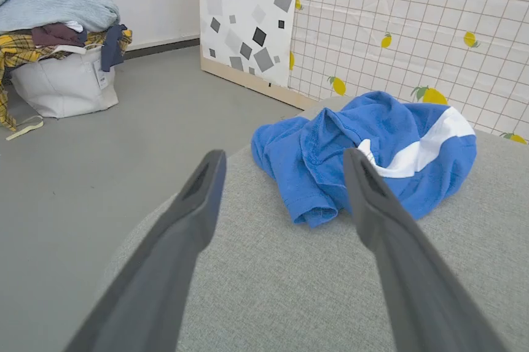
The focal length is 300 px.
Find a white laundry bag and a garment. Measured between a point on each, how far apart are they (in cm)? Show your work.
White laundry bag: at (59, 80), depth: about 103.5 cm
Garment: at (329, 154), depth: about 32.0 cm
Difference in the image plane: about 83.0 cm
Depth difference = 103.5 - 32.0 = 71.5 cm
Distance = sqrt(difference in the image plane^2 + depth difference^2) = sqrt(83.0^2 + 71.5^2) = 109.6 cm
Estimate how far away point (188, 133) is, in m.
1.111
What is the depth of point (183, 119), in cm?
119.6
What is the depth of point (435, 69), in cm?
91.7
